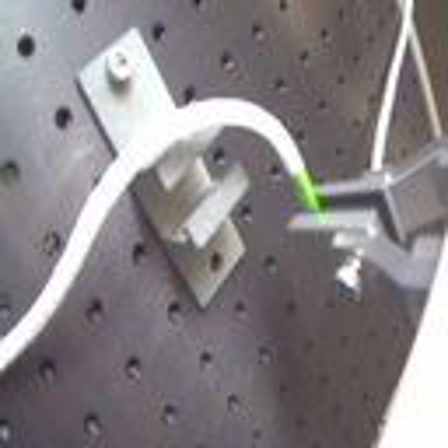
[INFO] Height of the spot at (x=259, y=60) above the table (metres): 0.00
